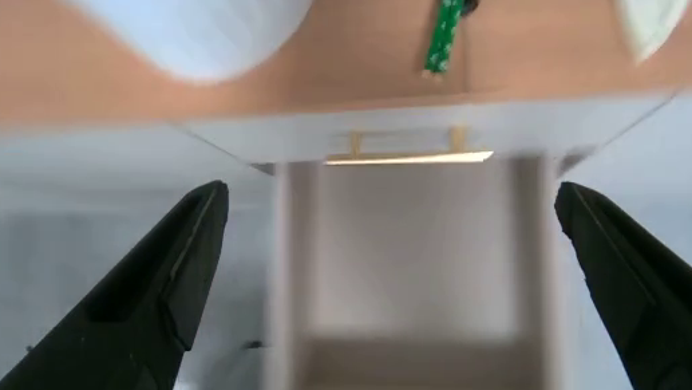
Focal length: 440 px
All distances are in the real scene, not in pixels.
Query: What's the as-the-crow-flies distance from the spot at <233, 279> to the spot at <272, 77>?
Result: 85.1 centimetres
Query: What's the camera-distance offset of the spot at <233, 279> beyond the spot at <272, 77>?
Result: 77.2 centimetres
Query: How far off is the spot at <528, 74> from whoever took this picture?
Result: 25.7 centimetres
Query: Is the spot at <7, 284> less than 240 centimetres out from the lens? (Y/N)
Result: Y
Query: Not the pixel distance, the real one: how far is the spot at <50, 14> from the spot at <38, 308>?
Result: 105.5 centimetres
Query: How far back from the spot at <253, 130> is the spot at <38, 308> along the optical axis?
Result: 80.0 centimetres
